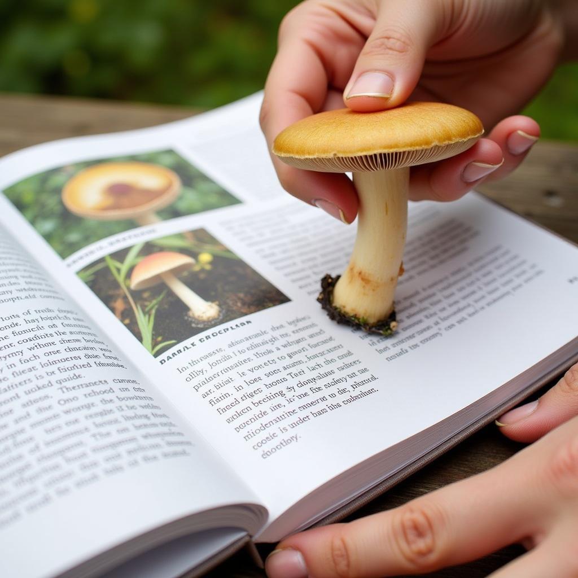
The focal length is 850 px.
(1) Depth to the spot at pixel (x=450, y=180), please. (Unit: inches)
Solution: approximately 12.2 in
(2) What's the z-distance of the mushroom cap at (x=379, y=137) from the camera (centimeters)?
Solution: approximately 24.9 cm
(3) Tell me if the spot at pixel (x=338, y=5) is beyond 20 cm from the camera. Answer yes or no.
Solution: yes
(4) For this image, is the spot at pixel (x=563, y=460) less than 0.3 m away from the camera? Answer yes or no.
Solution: yes
